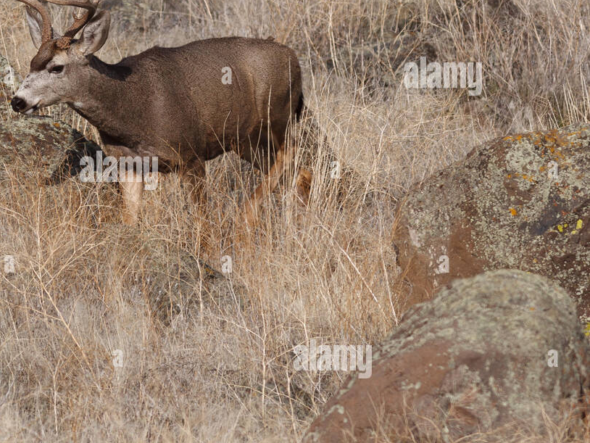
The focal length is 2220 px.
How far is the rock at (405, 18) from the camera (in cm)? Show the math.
Edge pixels: (385, 19), (422, 19)
Physical span ≈ 35.7 cm
Span in the image = 422 - 385 = 37 px
Distance from the camera = focal length · physical span / span in the image = 2220 · 35.7 / 37 = 2142.0 cm
